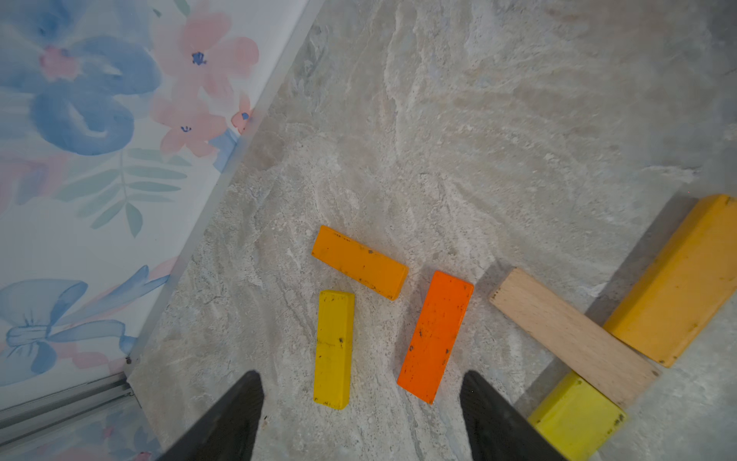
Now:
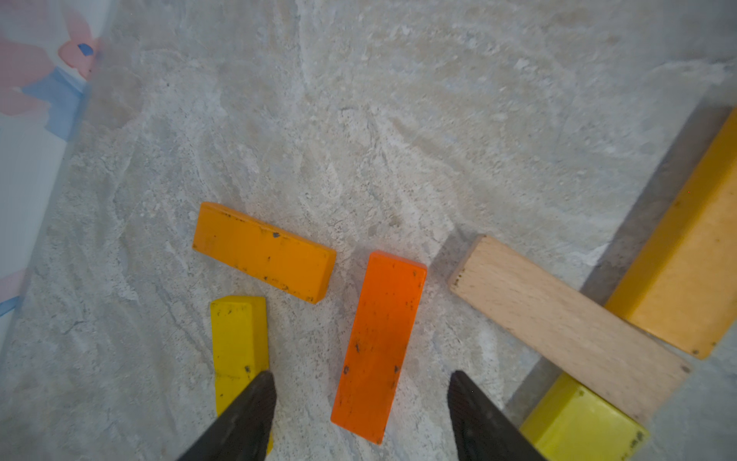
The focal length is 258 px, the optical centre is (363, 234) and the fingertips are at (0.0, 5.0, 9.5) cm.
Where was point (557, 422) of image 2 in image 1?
[561, 401]
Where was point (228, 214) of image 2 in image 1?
[339, 234]
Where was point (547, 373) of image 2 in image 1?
[558, 370]
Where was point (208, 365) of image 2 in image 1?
[307, 337]
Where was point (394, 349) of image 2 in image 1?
[446, 337]
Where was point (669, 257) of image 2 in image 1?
[644, 295]
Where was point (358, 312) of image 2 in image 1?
[422, 310]
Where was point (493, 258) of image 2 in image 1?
[521, 283]
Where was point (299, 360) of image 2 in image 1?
[374, 340]
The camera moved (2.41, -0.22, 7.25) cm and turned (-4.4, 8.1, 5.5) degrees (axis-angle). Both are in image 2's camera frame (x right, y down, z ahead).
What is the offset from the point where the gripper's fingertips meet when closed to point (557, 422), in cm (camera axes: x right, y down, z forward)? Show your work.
In image 1: (561, 401)
Lens distortion: small
With the camera's turn undone = (561, 401) rotated by (4.4, -8.1, -5.5) degrees = (514, 346)
Disparity in y = 346 - 422 = -76 px
Pixels from centre = 346 - 234 = 112 px
Depth = (focal length * move down - pixels from centre * move ahead) / disparity = (258 * (-0.22) - 112 * 7.25) / (-76) = (-56.76 - 812) / (-76) = -868.76 / (-76) = 11.4 cm
Right of the camera ~ 8.6 cm
Down from the camera ~ 7.8 cm
Offset = (right, down, depth) - fingertips = (8.6, 7.8, 11.4) - (0.0, 5.0, 9.5) = (8.6, 2.8, 1.9) cm
Between the fingers? no
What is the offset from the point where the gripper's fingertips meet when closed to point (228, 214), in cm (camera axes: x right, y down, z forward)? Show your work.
In image 1: (339, 234)
Lens distortion: small
With the camera's turn undone = (339, 234) rotated by (4.4, -8.1, -5.5) degrees = (301, 218)
Disparity in x = 301 - 228 = 73 px
Pixels from centre = 301 - 363 = -62 px
Depth = (focal length * move right - pixels from centre * move ahead) / disparity = (258 * 2.41 - (-62) * 7.25) / 73 = (621.78 - (-449.5)) / 73 = 1071.28 / 73 = 14.7 cm
Right of the camera = (x - centre x) * depth / focal length = (228 - 363) * 14.7 / 258 = -7.7 cm
Down from the camera = (y - centre y) * depth / focal length = (214 - 234) * 14.7 / 258 = -1.1 cm
Offset = (right, down, depth) - fingertips = (-7.7, -1.1, 14.7) - (0.0, 5.0, 9.5) = (-7.7, -6.1, 5.2) cm
Between the fingers? no
